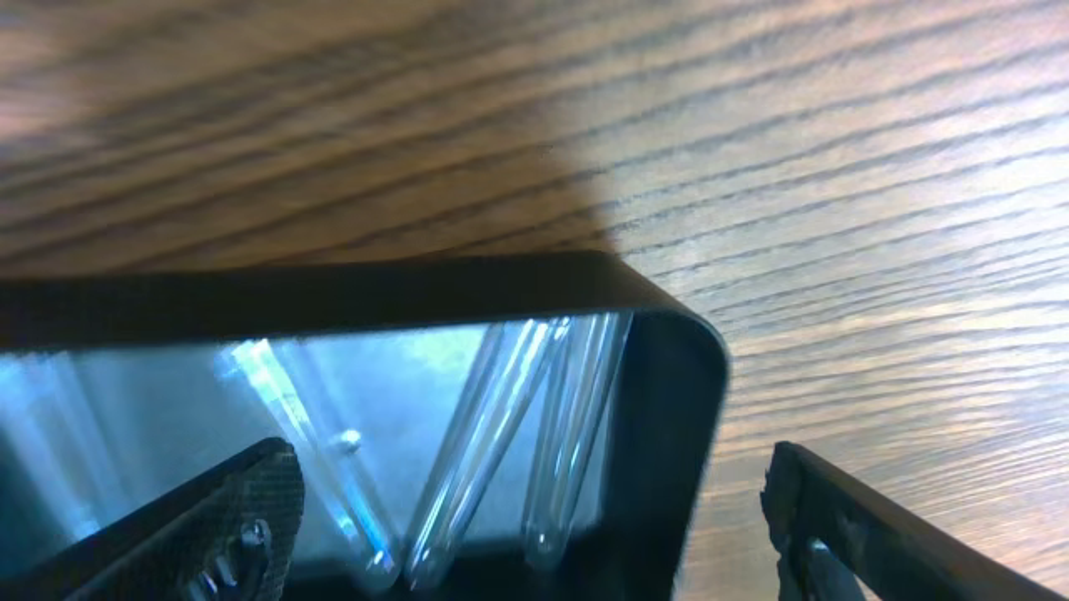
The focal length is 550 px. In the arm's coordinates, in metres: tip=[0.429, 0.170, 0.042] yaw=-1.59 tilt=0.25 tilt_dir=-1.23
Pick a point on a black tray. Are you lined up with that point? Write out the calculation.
Black tray: at (670, 416)
Where the gripper would land: (500, 310)
Offset right in the picture ~ 0.039 m
Offset up in the picture ~ -0.022 m
Picture right, in the arm's axes = (cos(yaw), sin(yaw)) = (cos(-1.59), sin(-1.59)) = (-0.019, -1.000)
Picture up, in the arm's axes = (-sin(yaw), cos(yaw)) = (1.000, -0.019)
Move = offset right * picture right + offset up * picture up = 0.039 * (-0.019, -1.000) + (-0.022) * (1.000, -0.019) = (-0.023, -0.039) m
Target = tip + move = (0.429, 0.170) + (-0.023, -0.039) = (0.406, 0.131) m
Length of the move = sqrt((-0.023)**2 + (-0.039)**2) = 0.045 m
Lined up (within 0.02 m)? 0.045 >= 0.02, so no
